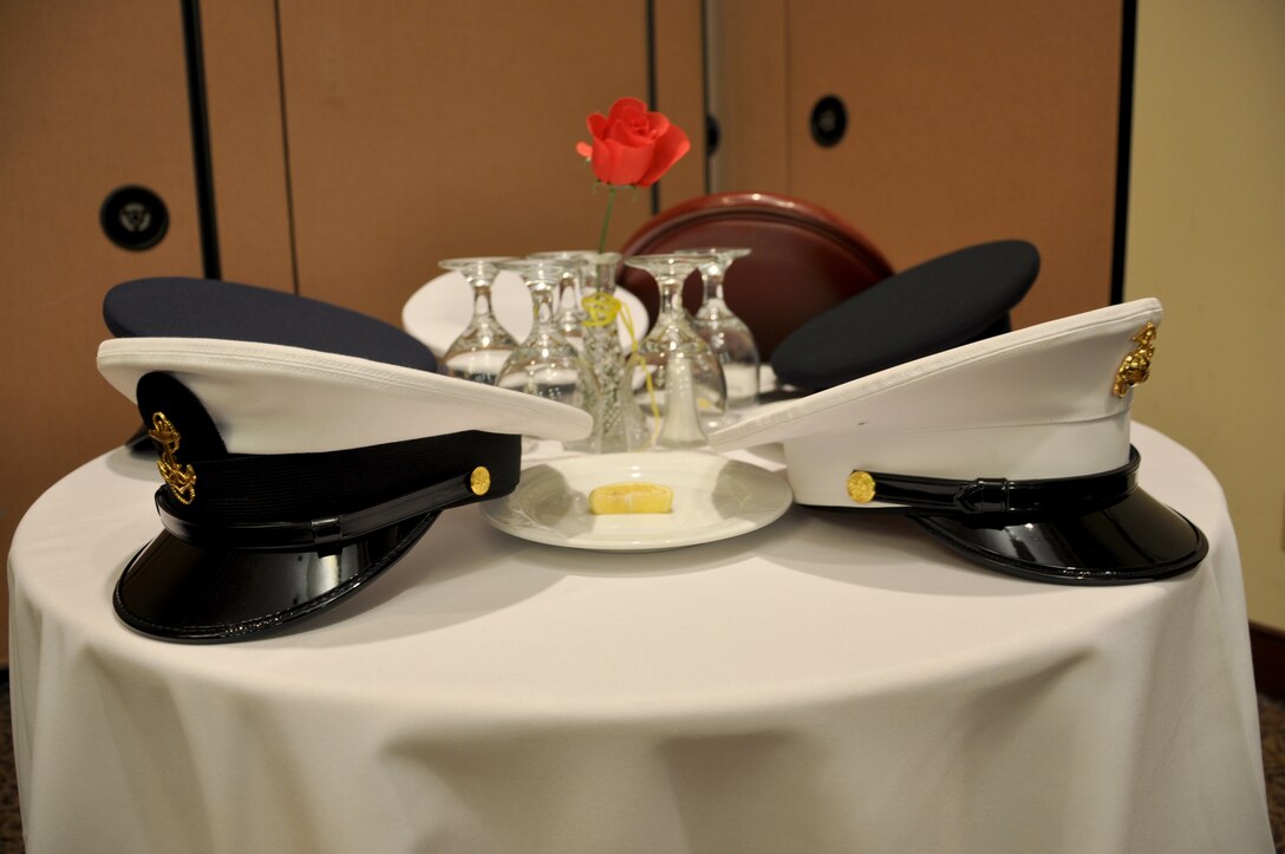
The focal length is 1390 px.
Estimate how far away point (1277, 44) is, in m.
1.381
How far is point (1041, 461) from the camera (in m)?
0.762
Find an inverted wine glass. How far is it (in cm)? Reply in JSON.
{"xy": [676, 365], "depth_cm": 100.4}
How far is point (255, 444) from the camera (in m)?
0.738
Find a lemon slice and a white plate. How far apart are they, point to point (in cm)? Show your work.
Lemon slice: pixel (631, 499), depth ≈ 84.7 cm
White plate: pixel (687, 523), depth ≈ 82.5 cm
Difference across the image ≈ 3.6 cm
Depth difference = 84.7 - 82.5 = 2.2 cm
Straight-line distance = √(difference across the image² + depth difference²) = √(3.6² + 2.2²) = 4.2 cm
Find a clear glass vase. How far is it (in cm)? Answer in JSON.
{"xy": [610, 354], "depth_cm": 101.5}
